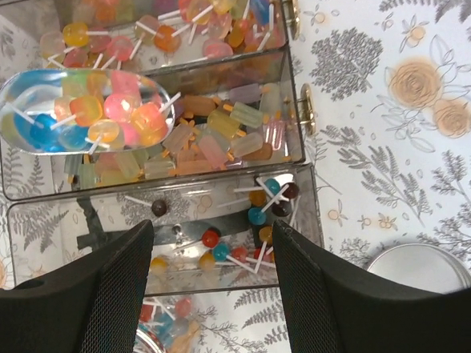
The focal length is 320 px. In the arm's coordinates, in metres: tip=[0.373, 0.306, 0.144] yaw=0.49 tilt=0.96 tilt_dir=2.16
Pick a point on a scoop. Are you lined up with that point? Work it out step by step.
Scoop: at (48, 111)
Spot straight below the gripper: (233, 220)
Offset right in the image ≈ -0.110 m
Offset up in the image ≈ 0.070 m
Image right, in the arm's axes = (cos(yaw), sin(yaw)) = (cos(0.49), sin(0.49)) = (0.882, 0.471)
Image up, in the arm's axes = (-sin(yaw), cos(yaw)) = (-0.471, 0.882)
Move = offset right * image right + offset up * image up = -0.110 * (0.882, 0.471) + 0.070 * (-0.471, 0.882) = (-0.130, 0.010) m
Target = tip + move = (0.373, 0.306) + (-0.130, 0.010) = (0.243, 0.316) m
Distance to move = sqrt((-0.130)^2 + 0.010^2) = 0.130 m
Lined up (within 0.02 m)? 0.130 >= 0.02, so no
